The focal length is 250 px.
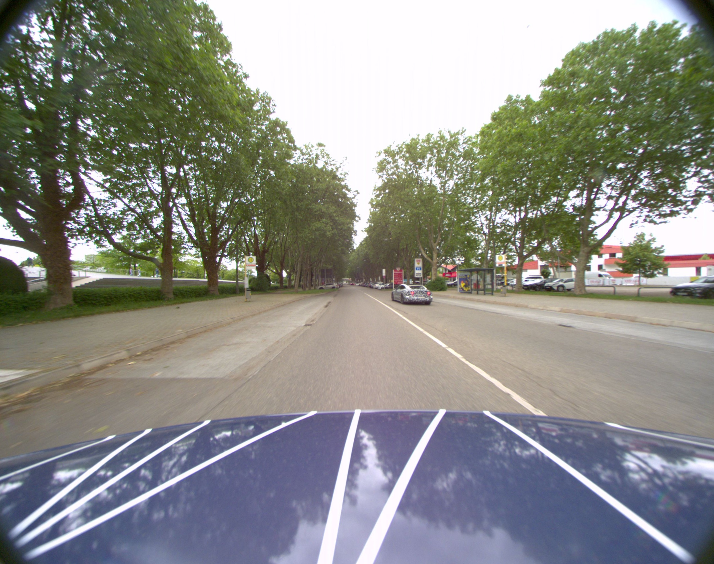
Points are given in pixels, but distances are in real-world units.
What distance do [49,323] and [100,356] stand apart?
27.1ft

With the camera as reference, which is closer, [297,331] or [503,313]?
[297,331]

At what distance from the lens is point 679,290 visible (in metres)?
16.7

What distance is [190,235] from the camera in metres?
24.7

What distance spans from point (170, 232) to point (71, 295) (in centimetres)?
816

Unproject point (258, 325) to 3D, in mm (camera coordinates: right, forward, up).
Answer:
(-4022, 10080, -1656)

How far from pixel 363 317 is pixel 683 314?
1205 centimetres

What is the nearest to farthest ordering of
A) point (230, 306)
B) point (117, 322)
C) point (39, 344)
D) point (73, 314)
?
point (39, 344), point (117, 322), point (73, 314), point (230, 306)

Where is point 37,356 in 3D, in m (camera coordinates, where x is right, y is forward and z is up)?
(-6.93, 5.42, -1.55)

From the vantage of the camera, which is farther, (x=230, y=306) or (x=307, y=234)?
(x=307, y=234)

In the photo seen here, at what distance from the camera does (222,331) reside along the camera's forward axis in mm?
8530

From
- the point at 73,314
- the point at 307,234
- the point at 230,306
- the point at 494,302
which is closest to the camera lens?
the point at 73,314

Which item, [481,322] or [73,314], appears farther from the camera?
[73,314]

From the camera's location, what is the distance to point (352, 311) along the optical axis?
14380 millimetres

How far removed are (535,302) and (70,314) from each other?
78.3 feet

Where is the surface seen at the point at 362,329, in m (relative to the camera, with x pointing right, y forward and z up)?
(0.12, 8.32, -1.49)

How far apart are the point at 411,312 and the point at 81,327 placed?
12.9 m

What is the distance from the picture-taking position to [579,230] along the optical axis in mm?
22630

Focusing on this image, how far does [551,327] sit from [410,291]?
25.6ft

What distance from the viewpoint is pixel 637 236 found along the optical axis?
113ft

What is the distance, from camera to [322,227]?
25.8 metres

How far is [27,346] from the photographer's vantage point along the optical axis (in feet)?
20.7

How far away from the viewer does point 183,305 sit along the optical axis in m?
17.6
